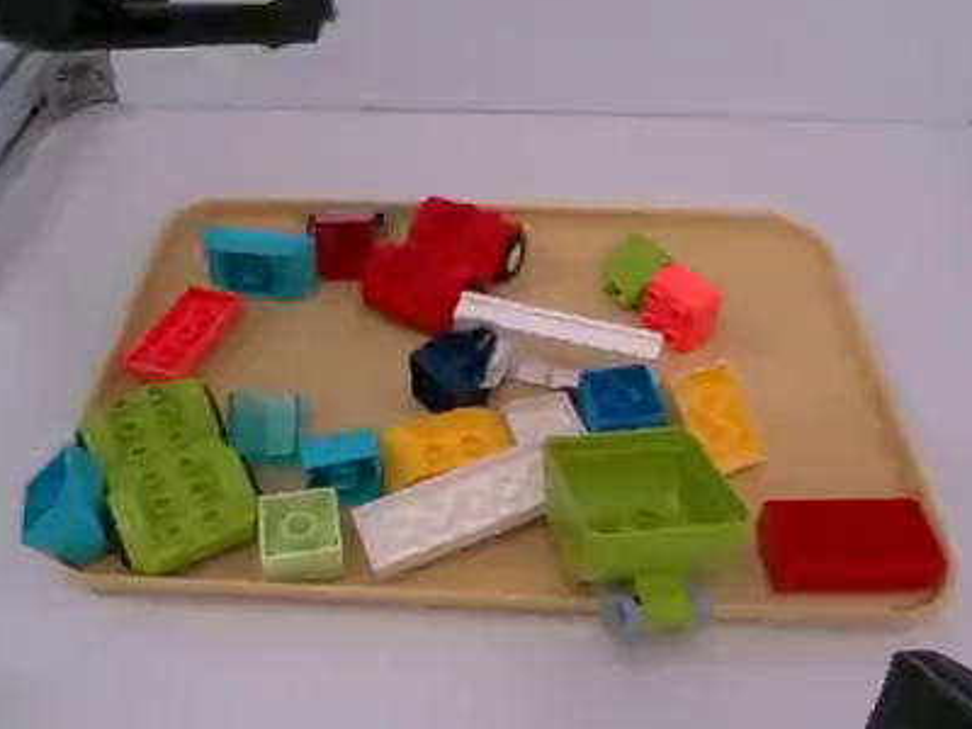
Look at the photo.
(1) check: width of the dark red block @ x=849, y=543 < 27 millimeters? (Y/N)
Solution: N
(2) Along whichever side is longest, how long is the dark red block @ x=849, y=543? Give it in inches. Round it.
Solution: 3
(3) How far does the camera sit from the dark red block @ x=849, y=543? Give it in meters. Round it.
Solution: 0.38
